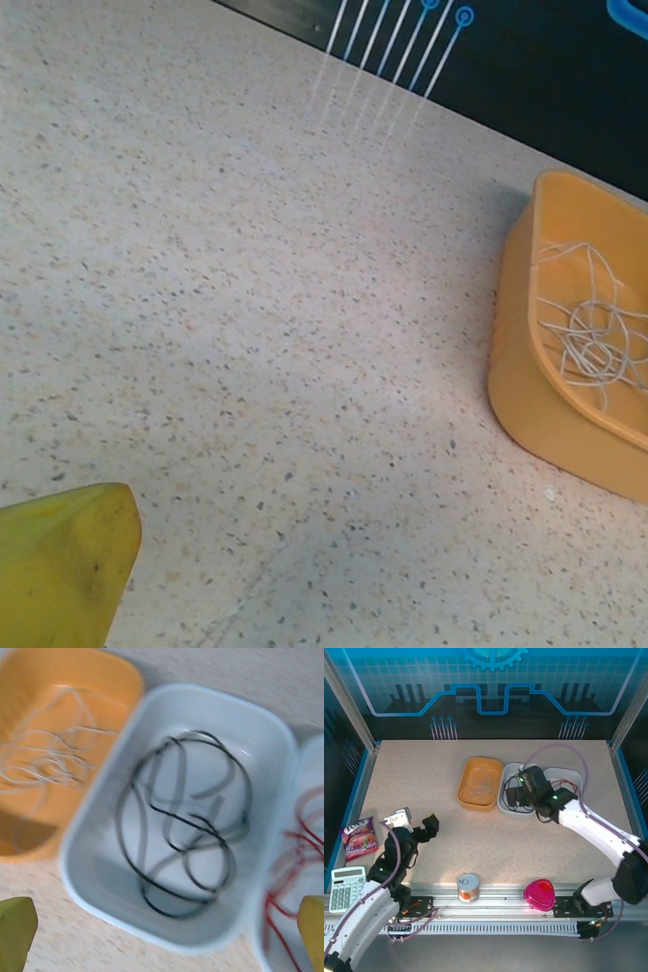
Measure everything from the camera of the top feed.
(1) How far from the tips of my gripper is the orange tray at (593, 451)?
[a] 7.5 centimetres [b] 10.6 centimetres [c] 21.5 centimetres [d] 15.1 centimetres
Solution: c
